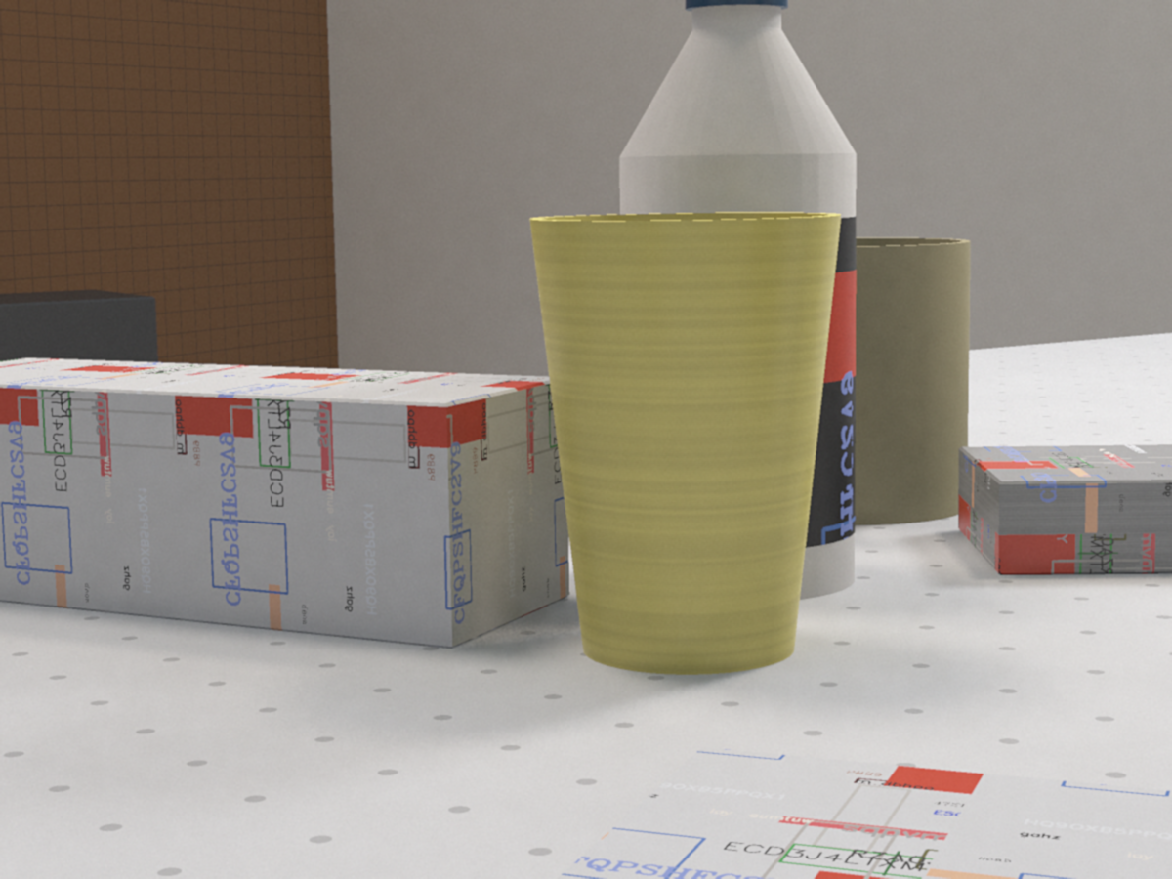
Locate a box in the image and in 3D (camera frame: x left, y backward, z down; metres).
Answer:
[282, 497], at (0.082, -0.535, 0.016)

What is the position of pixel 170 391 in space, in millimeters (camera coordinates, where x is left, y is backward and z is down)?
(115, -549, -13)

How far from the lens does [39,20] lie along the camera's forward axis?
13.428ft

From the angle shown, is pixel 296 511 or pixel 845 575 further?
pixel 845 575

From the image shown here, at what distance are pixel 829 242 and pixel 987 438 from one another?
43.9 centimetres

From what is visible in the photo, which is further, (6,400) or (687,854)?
(6,400)

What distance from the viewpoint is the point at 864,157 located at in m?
4.24

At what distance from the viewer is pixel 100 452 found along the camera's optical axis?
561mm

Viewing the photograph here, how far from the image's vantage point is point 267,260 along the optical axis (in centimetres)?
476.0

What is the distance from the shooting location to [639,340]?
1.546ft

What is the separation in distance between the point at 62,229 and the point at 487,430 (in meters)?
3.83

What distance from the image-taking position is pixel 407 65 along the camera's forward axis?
4805 mm

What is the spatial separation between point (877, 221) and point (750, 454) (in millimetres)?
3838

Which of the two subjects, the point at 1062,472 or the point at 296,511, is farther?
the point at 1062,472

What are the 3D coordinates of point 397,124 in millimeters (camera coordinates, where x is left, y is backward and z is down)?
(461, -4843, -769)

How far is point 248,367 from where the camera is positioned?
613 millimetres

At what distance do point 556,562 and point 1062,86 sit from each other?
3.65 metres

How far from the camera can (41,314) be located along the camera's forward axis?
3499 millimetres
